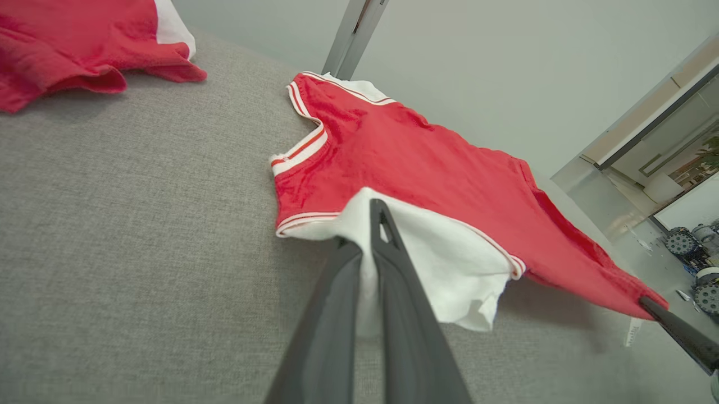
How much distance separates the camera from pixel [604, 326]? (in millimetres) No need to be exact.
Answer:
About 309 millimetres.
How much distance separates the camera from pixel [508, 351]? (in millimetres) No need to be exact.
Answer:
About 219 millimetres.
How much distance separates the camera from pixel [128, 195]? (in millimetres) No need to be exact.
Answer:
About 157 millimetres.
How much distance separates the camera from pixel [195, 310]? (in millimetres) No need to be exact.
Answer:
About 139 millimetres.
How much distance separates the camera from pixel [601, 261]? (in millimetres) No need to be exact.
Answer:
About 349 millimetres.
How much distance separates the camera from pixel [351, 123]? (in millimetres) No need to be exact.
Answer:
About 304 millimetres.
